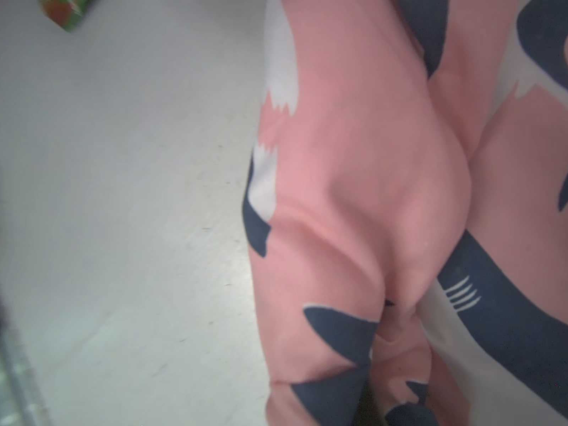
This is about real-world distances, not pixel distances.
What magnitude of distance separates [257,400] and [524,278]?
0.148 metres

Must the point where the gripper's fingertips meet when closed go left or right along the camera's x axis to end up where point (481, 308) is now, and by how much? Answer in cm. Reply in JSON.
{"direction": "right", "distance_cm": 7.4}

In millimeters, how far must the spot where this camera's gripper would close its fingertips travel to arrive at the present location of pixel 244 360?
69

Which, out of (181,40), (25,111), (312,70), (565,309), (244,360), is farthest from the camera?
(25,111)

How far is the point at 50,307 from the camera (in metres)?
0.200

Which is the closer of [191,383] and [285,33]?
[285,33]

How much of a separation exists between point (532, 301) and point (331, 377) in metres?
0.098

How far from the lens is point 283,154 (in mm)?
74

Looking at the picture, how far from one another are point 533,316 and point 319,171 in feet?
0.368

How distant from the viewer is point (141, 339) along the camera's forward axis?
0.170m

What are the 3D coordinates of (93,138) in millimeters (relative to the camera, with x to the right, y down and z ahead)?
(-151, -55, 206)

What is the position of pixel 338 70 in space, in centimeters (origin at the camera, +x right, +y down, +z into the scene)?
(1.6, -3.9, 7.0)

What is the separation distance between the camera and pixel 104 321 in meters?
0.182

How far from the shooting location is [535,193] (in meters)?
0.099

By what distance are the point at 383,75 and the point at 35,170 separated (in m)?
0.286

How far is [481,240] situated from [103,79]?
0.924ft

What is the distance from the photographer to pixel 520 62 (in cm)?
10.9

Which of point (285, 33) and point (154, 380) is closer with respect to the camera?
point (285, 33)

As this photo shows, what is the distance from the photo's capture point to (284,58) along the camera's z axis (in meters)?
0.074

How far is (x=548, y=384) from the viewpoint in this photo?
9.2 centimetres

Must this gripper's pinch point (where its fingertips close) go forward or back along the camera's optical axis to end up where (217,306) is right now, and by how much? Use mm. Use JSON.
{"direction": "forward", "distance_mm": 61}

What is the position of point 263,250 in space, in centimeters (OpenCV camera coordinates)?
(-0.6, 1.1, 7.7)

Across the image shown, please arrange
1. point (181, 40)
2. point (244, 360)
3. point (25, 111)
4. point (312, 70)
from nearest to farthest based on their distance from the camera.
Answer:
point (312, 70), point (244, 360), point (181, 40), point (25, 111)

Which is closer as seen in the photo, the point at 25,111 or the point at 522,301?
the point at 522,301

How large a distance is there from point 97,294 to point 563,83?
0.999 feet

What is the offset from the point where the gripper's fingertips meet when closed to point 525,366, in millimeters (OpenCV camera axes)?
(92, 9, 1)

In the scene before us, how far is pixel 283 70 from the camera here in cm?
7.4
